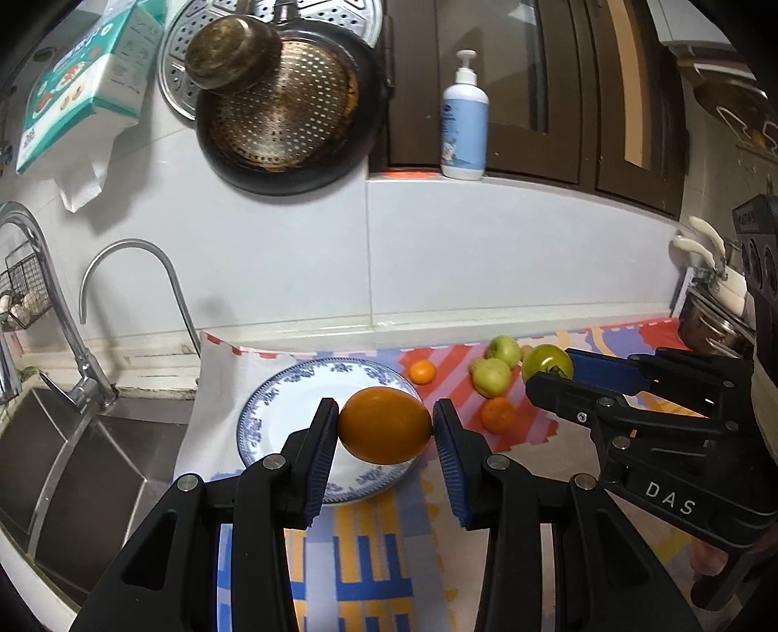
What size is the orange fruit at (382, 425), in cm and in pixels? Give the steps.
Real size ≈ 3.6 cm
Edges: (340, 411), (428, 441)
Size in the image = √((428 − 340)² + (441 − 411)²) = 93 px
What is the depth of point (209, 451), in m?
0.295
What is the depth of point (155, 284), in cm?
35.5
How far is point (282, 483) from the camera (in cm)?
6.9
